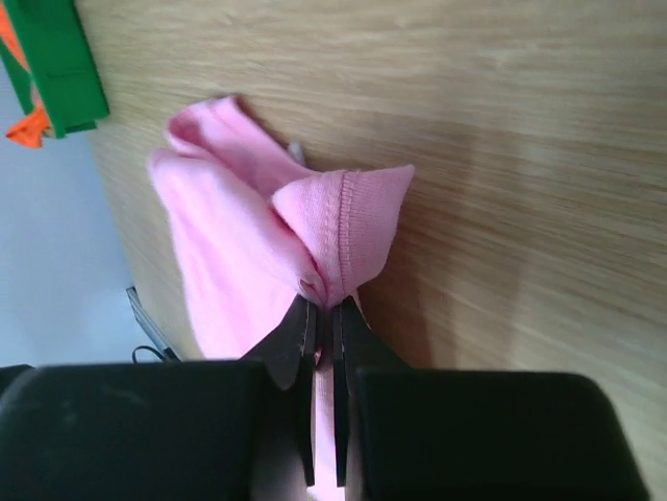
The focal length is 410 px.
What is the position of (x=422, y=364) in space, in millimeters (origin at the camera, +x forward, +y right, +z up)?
(193, 42, -54)

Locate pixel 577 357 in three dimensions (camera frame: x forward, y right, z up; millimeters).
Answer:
(132, 79, -35)

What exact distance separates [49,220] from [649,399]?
82.2 centimetres

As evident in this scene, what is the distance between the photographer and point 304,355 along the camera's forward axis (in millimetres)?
86

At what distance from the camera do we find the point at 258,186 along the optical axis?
223 millimetres

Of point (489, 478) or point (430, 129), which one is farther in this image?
point (430, 129)

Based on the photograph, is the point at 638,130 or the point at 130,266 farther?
the point at 130,266

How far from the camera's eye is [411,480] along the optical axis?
0.096 feet

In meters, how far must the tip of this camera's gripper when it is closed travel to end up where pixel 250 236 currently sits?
0.045

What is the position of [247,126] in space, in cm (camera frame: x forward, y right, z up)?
(22.5, -4.8, 6.8)

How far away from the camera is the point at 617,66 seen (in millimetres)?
98

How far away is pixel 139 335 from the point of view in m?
0.889

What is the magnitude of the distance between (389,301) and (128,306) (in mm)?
801

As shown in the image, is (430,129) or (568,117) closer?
(568,117)

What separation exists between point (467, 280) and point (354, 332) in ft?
0.235

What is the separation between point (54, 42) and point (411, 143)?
43.8cm

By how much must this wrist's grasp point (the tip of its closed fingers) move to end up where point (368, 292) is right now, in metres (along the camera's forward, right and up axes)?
(0.058, 0.020, -0.004)

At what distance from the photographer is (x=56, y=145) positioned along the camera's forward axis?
659 millimetres

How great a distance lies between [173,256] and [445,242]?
15.11 inches

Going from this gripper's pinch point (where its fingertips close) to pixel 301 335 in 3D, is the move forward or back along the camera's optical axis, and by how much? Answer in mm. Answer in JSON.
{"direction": "back", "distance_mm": 51}

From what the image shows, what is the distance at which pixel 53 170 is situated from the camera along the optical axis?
0.669 meters

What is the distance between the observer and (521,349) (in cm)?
14.8

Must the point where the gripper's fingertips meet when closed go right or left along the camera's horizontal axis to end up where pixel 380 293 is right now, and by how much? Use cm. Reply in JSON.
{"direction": "right", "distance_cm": 2.5}

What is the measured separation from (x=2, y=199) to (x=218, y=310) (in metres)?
0.588

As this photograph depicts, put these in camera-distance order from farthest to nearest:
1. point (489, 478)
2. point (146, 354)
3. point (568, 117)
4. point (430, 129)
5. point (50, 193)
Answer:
point (146, 354), point (50, 193), point (430, 129), point (568, 117), point (489, 478)

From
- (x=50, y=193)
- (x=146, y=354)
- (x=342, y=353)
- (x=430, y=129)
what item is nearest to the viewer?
(x=342, y=353)

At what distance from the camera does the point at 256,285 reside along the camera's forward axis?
0.766 ft
